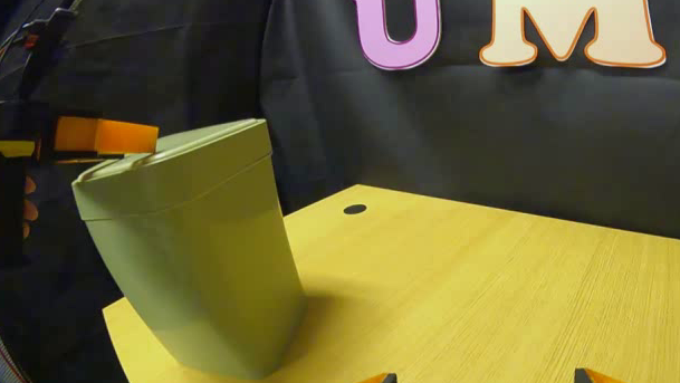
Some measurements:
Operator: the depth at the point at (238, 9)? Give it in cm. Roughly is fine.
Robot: About 102 centimetres.
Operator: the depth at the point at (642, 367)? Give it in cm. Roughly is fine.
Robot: About 22 centimetres.
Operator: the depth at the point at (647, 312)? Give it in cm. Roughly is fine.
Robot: About 29 centimetres.
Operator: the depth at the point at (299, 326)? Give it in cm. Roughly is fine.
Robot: About 43 centimetres.
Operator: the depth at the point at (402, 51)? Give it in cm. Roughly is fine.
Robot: About 75 centimetres.
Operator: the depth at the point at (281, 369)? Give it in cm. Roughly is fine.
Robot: About 36 centimetres.
